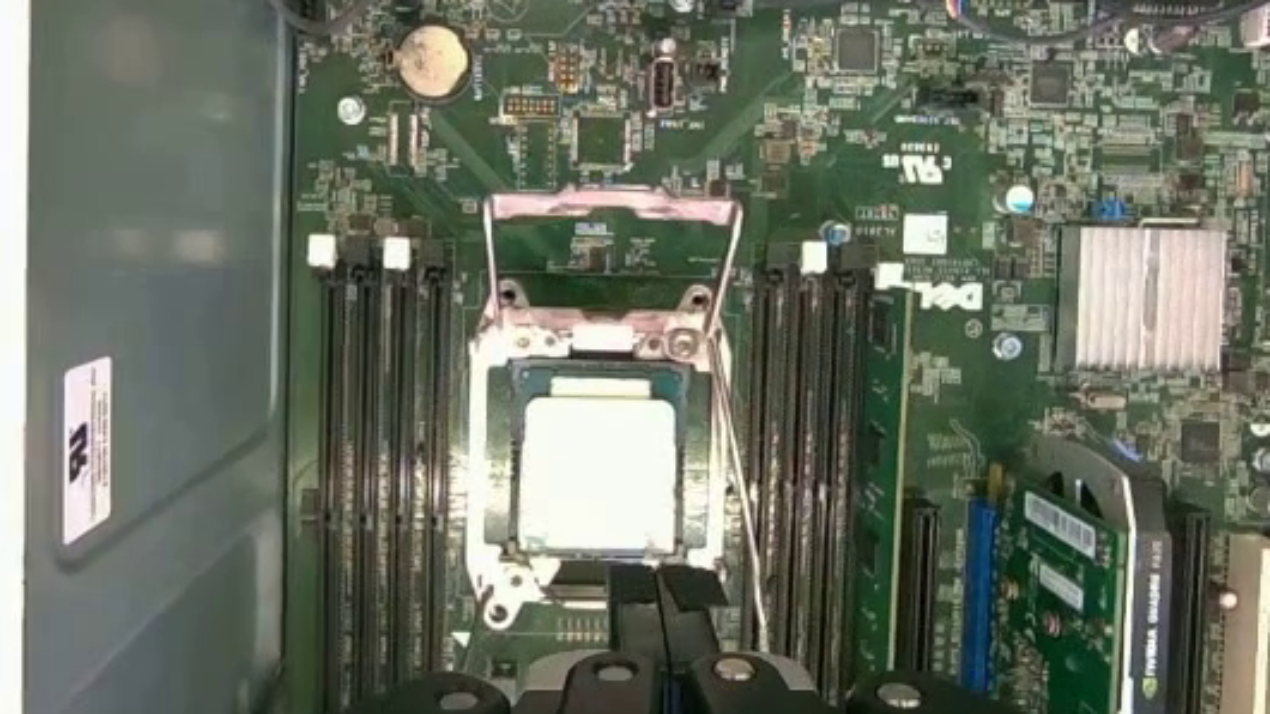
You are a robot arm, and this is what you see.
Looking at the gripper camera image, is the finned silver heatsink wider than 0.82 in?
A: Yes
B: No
A: Yes
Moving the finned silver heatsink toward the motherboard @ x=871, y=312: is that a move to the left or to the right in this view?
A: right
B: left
B: left
